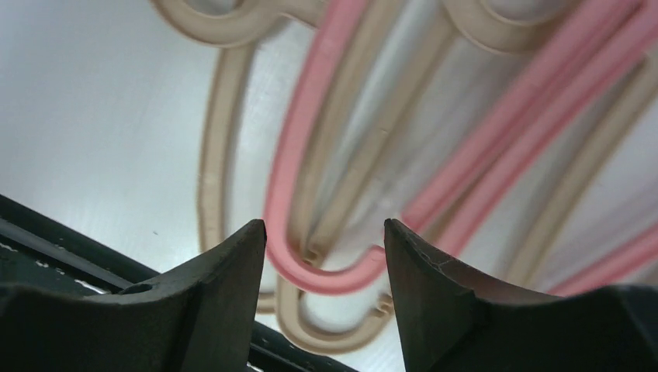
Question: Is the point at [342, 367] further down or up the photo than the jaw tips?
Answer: Down

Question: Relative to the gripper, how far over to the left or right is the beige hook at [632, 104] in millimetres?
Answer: Right 161 millimetres

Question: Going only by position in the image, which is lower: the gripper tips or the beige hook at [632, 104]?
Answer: The gripper tips

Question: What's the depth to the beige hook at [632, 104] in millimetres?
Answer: 174 millimetres

